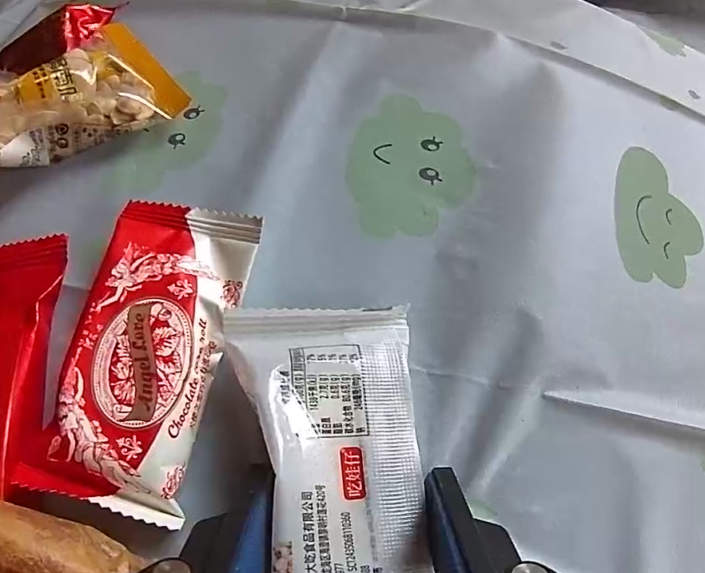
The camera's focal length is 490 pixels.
Depth of the spot at pixel (x=158, y=114) from the viewer?
Answer:
roughly 6.5 inches
The white packet at (x=342, y=474) — depth? If something is missing from the image, reply absent.
Answer:
roughly 4.3 inches
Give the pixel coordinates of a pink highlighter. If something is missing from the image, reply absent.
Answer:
absent
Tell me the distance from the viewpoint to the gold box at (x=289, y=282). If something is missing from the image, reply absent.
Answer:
absent
